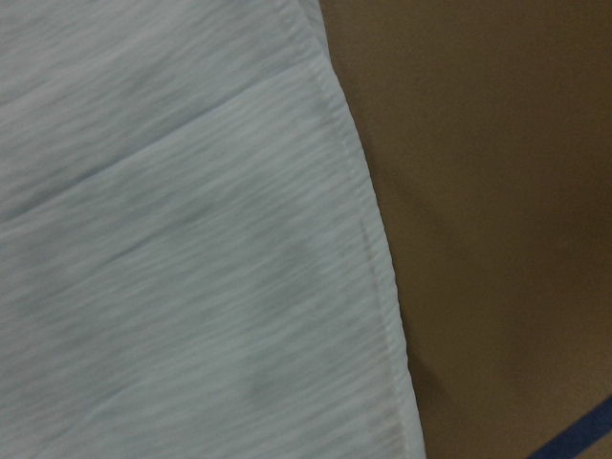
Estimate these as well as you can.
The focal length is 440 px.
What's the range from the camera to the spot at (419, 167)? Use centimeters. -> 16.7cm.
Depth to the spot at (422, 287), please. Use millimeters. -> 165mm.
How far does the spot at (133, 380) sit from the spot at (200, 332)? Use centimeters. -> 3.1cm.
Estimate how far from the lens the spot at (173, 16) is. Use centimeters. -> 17.4cm.
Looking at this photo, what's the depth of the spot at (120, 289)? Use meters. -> 0.169m.
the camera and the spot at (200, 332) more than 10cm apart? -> Yes.
